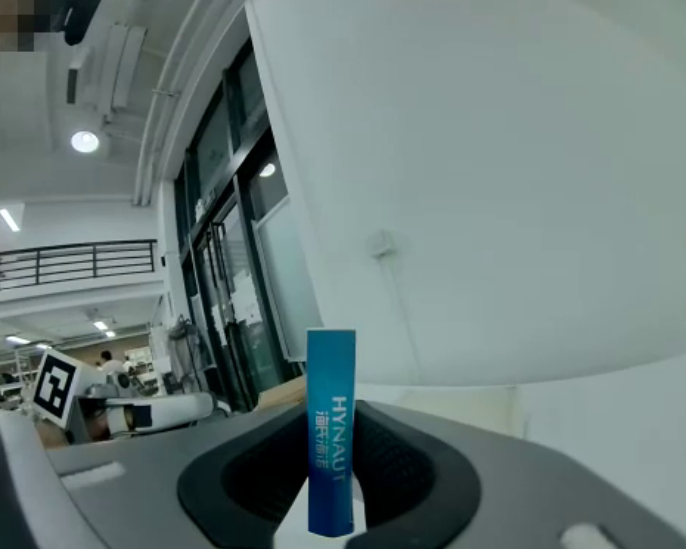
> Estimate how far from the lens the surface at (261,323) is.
roughly 1.97m
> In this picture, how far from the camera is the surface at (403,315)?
roughly 0.76m
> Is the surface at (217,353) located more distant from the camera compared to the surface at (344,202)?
yes
